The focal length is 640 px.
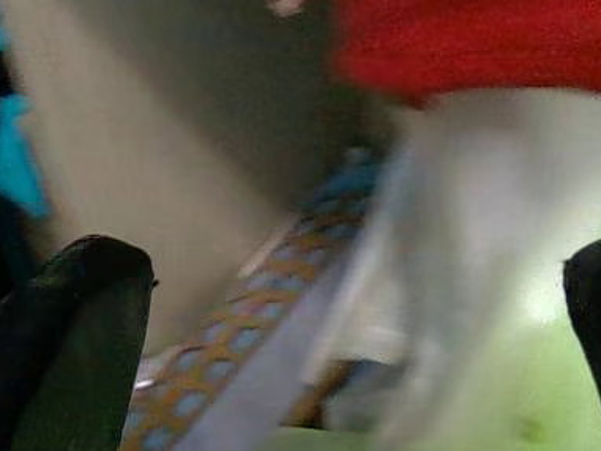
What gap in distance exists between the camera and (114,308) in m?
0.085

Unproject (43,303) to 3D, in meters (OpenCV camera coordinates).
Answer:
(-0.029, 0.009, 0.072)

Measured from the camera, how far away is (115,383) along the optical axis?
0.291 ft

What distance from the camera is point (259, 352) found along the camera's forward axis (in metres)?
0.548

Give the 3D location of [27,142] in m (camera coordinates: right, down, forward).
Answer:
(-0.215, -0.065, 0.508)

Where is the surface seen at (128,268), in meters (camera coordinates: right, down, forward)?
(-0.025, 0.006, 0.093)

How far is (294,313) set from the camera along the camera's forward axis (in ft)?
1.864

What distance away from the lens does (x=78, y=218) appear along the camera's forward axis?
1.865 ft

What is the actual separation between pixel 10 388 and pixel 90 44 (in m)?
0.489

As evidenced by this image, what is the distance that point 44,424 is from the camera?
0.213ft

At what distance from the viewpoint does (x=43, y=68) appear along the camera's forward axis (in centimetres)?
48.7

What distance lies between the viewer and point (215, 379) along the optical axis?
54.9 cm

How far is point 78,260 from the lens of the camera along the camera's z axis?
86mm
